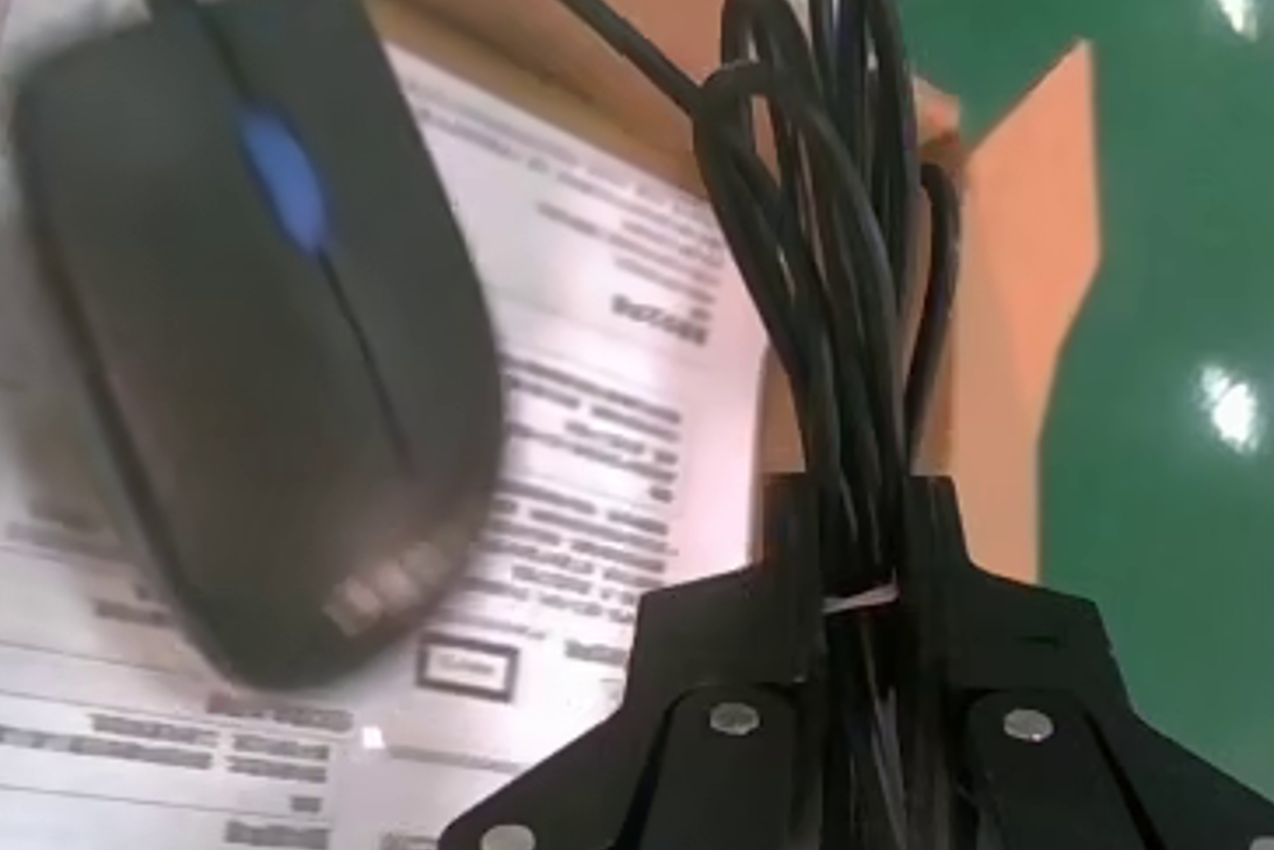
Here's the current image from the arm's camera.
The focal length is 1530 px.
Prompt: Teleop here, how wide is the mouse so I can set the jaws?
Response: 6.8 cm.

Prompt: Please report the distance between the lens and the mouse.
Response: 23.9 cm.

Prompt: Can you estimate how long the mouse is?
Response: 10.7 cm.

